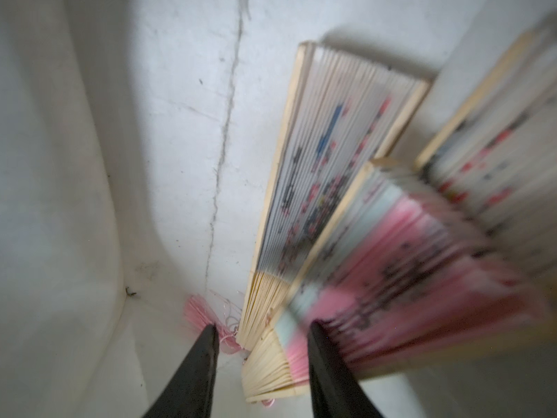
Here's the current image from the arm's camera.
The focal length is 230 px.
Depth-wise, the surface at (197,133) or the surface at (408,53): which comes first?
the surface at (408,53)
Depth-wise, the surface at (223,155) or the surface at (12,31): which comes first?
the surface at (12,31)
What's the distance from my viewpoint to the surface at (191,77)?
0.079 m
